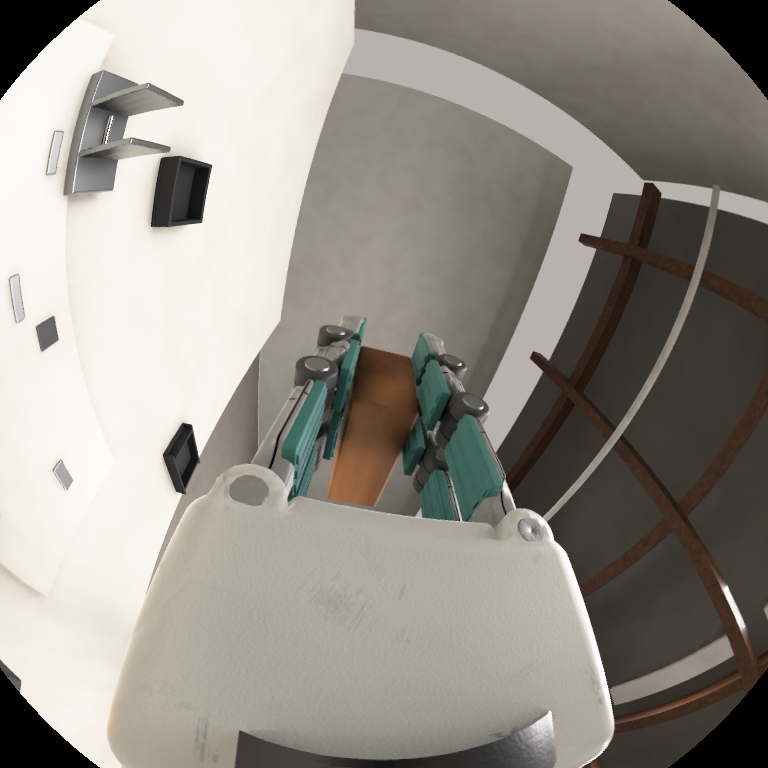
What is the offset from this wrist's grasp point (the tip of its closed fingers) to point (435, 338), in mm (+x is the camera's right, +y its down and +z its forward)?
(28, -22, 1)

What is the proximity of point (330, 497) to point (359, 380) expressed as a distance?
0.08 m

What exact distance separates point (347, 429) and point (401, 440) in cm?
2.5

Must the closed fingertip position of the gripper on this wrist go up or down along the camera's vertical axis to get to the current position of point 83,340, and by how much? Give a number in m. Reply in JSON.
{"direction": "up", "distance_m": 0.046}

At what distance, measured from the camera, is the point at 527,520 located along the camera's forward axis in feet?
0.19

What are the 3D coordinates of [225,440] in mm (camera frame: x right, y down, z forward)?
(-1910, 681, 3066)

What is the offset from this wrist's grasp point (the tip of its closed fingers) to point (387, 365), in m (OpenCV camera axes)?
(0.003, -0.007, -0.002)

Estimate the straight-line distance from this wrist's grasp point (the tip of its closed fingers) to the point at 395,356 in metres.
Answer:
0.02

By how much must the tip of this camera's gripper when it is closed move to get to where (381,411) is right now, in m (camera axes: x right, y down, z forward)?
(0.000, 0.014, -0.029)

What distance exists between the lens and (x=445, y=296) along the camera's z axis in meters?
4.10

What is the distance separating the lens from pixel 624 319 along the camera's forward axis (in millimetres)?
3032

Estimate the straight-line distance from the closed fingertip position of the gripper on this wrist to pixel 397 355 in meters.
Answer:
0.02

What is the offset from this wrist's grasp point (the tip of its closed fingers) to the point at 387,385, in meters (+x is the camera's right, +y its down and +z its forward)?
(0.002, 0.003, -0.017)

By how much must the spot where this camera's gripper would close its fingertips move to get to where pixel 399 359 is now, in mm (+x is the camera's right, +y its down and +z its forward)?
(9, -11, 6)

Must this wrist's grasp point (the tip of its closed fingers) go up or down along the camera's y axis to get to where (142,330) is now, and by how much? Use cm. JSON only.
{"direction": "up", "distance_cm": 7.6}

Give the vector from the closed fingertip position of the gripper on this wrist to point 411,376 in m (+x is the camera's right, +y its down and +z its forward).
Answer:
(0.015, -0.001, -0.005)

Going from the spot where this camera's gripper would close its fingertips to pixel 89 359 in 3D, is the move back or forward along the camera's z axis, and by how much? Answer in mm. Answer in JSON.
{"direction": "forward", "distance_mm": 58}

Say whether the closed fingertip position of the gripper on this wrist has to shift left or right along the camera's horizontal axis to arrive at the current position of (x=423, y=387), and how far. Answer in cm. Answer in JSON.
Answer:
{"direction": "right", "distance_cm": 1.8}

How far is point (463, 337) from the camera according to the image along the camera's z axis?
14.712ft
